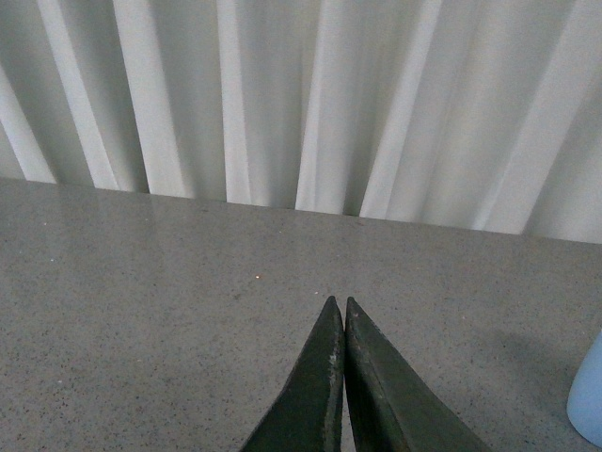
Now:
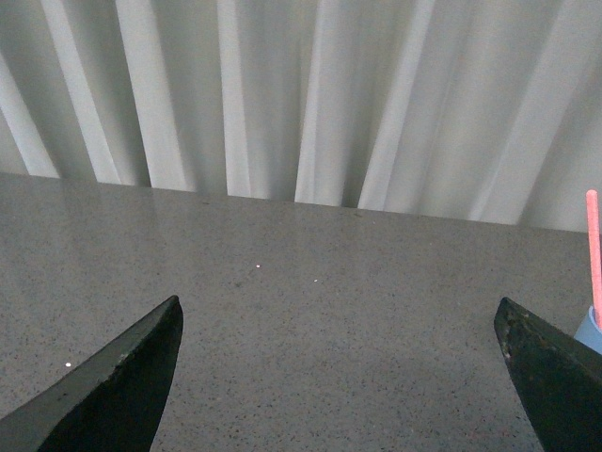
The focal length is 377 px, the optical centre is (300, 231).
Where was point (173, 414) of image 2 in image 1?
[168, 436]
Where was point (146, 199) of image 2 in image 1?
[144, 205]
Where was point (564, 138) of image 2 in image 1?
[571, 147]
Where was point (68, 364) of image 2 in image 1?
[60, 382]
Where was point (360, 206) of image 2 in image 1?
[362, 214]
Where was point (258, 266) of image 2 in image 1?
[257, 276]
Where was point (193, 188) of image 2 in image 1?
[192, 195]
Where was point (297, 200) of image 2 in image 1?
[298, 207]
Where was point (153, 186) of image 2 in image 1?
[152, 193]
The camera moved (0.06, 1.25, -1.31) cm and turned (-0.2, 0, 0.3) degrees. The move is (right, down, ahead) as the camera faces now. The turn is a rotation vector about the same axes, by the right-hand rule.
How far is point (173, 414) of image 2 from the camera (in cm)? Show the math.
Same point in image 1: (168, 436)
Lens distortion: small
Without the rotation = (168, 436) rotated by (0.2, 0, -0.3) degrees = (169, 435)
Disparity in y = 435 - 414 = 21 px
Pixels from centre = 435 - 231 = 204 px
Depth = (focal length * move down - pixels from centre * move ahead) / disparity = (377 * 1.25 - 204 * (-1.31)) / 21 = (471.25 - (-267.24)) / 21 = 738.49 / 21 = 35.2 cm
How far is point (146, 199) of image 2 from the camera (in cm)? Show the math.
Same point in image 1: (144, 205)
Lens distortion: small
Without the rotation = (144, 205) rotated by (0.2, 0, -0.3) degrees = (144, 204)
Disparity in y = 204 - 199 = 5 px, too small to triangulate
Depth: about 71.6 cm
